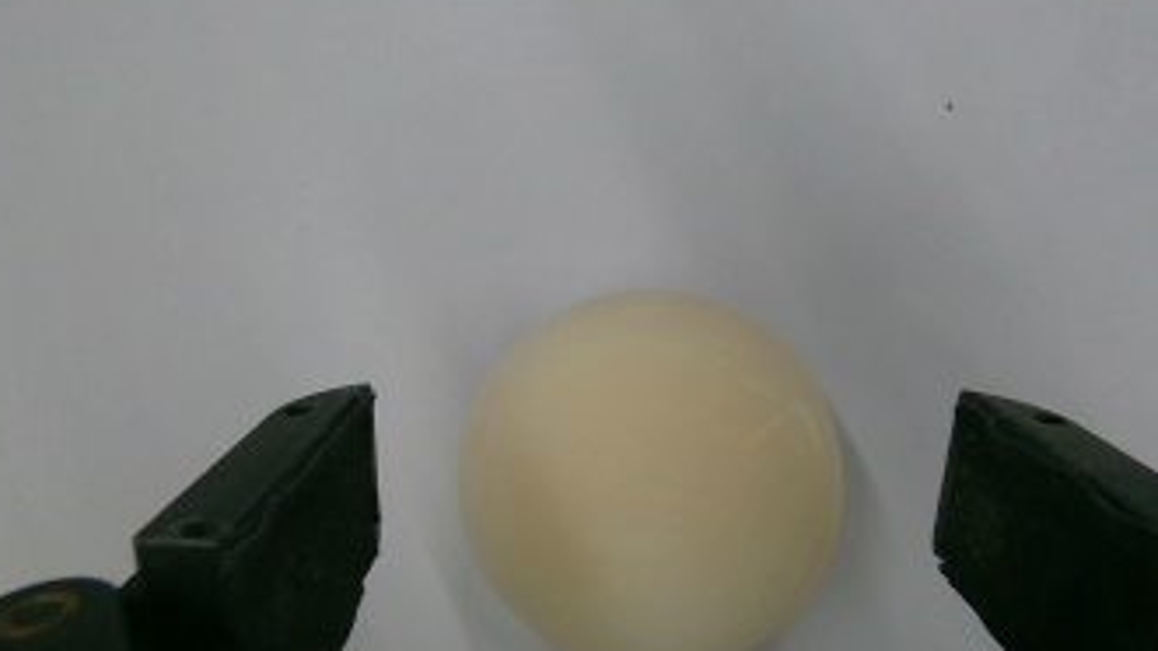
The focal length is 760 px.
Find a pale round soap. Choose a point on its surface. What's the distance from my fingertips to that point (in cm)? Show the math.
Where the fingertips would meet: pixel (643, 414), depth ≈ 11.2 cm
Pale round soap: pixel (652, 456), depth ≈ 12.5 cm
Forward = object depth − fingertip depth = 12.5 − 11.2 = 1.3 cm
Right of the fingertips ≈ 0.3 cm
Down from the fingertips ≈ 0.8 cm
Total distance = √(forward² + right² + down²) = √(1.3² + 0.3² + 0.8²) = 1.6 cm
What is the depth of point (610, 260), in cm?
16.6
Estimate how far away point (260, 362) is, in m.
0.16
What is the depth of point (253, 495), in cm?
6.9
